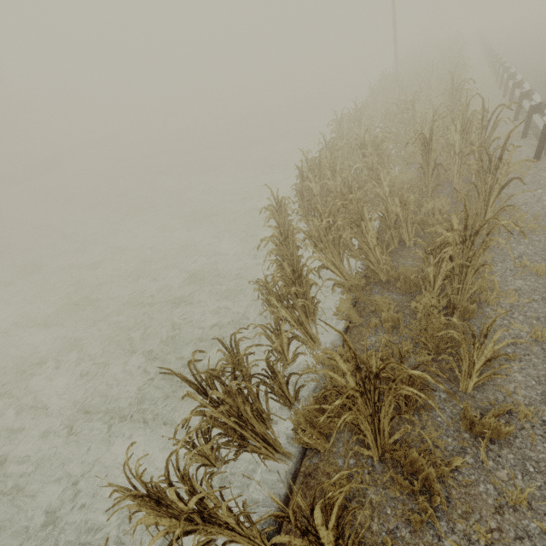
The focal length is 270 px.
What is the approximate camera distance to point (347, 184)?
6098 millimetres

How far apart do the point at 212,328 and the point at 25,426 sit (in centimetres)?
395

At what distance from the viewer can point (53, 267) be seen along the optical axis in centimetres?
1165

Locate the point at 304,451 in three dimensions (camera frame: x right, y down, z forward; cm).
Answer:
(39, 222, 340)

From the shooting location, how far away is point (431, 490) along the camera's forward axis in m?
2.66

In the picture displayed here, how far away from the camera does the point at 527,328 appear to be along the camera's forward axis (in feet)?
12.1

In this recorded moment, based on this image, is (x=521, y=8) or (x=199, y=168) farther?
(x=521, y=8)

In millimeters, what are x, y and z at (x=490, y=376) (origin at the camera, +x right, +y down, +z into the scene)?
(2380, 1132, 2980)

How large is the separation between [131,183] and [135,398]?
818 inches

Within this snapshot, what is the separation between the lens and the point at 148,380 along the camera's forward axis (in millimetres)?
5336

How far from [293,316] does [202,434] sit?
1.99 m

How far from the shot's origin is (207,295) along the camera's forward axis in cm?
707

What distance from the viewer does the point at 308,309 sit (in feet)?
15.9

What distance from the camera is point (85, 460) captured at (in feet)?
14.4

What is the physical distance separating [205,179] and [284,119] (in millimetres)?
15423

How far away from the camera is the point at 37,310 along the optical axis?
8945 mm

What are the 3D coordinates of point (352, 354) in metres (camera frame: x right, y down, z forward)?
(0.61, 0.63, 2.10)

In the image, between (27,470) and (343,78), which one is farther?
(343,78)

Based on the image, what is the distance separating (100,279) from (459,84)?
14.0 meters

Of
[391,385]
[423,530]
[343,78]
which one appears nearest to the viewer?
[391,385]

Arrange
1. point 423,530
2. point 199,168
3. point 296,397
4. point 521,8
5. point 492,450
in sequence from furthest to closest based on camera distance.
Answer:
point 521,8 > point 199,168 > point 296,397 > point 492,450 > point 423,530

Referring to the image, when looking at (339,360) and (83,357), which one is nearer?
(339,360)
